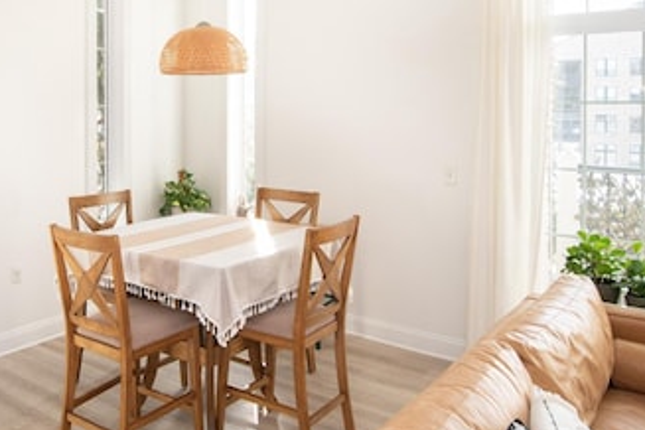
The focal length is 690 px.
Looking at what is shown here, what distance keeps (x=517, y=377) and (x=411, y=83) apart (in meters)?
2.64

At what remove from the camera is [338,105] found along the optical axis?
4.66 meters

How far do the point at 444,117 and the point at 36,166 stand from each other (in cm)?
257

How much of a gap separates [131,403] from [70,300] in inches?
19.8

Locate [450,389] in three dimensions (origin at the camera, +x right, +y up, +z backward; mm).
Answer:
(314, -439, -1849)

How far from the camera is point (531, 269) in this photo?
13.2 ft

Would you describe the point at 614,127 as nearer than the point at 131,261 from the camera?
No

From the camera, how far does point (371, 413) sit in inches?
142

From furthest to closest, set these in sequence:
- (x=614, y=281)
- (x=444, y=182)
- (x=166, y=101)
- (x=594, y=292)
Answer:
1. (x=166, y=101)
2. (x=444, y=182)
3. (x=614, y=281)
4. (x=594, y=292)

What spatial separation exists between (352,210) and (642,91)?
1766mm

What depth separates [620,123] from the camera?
397 cm

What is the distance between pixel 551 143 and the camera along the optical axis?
13.2ft

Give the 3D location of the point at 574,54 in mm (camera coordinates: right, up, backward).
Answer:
(1356, 887, -4024)

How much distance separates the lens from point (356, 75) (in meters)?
4.57

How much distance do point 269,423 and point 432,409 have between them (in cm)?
188

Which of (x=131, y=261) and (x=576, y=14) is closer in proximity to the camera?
(x=131, y=261)

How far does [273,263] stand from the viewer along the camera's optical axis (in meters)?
3.10

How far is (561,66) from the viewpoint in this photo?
406cm

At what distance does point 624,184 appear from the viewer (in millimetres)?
3992

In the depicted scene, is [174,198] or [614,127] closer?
[614,127]

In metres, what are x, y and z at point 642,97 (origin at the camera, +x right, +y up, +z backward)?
(1.63, 0.62, -3.90)

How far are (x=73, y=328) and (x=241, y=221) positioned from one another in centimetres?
125

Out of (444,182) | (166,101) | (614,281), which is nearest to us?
(614,281)
